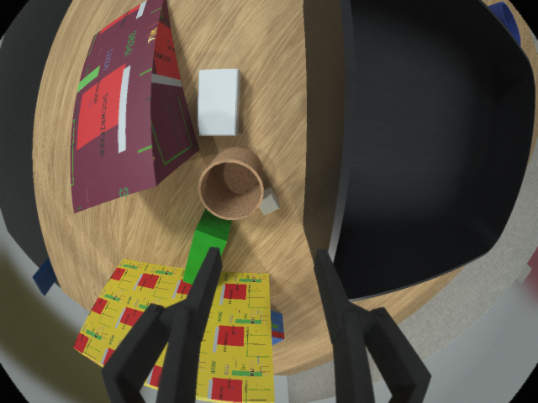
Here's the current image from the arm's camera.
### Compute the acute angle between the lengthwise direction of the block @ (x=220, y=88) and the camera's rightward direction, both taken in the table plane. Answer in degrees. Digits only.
86

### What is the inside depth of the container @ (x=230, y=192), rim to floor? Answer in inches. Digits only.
1.9

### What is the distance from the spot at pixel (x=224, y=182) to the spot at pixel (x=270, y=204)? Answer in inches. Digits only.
2.1

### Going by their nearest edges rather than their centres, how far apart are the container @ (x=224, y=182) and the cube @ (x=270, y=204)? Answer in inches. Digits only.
0.2

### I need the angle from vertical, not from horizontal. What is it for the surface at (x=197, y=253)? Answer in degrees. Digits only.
90

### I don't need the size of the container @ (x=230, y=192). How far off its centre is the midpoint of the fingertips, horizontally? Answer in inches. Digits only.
1.4

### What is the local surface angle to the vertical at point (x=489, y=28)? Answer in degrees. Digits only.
0

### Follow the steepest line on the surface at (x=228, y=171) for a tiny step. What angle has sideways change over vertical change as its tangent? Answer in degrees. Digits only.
90

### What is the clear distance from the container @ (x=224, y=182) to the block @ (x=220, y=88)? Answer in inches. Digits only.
0.5

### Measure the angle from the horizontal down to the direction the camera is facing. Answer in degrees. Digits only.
62

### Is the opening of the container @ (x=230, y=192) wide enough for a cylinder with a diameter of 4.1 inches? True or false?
False

